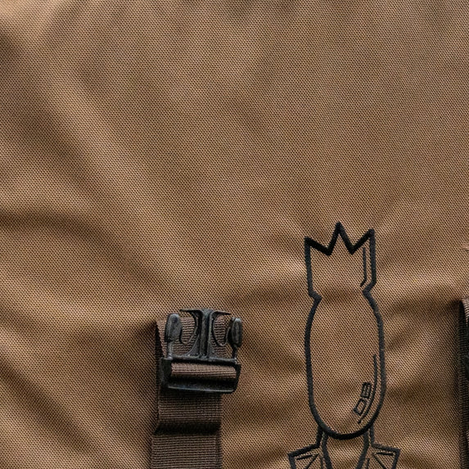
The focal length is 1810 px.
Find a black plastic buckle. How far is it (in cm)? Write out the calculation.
Pixel: (201, 352)
Edges: (184, 390), (221, 310)
Span in the image = √((221 - 184)² + (390 - 310)²) = 88 px
Real span ≈ 6.6 cm
Depth = focal length × real span / span in the image = 1810 × 6.6 / 88 = 135.8 cm
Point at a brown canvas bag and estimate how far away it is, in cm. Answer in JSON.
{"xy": [218, 268], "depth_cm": 140.0}
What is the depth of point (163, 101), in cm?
137.7
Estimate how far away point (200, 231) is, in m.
1.394
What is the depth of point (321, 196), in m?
1.422
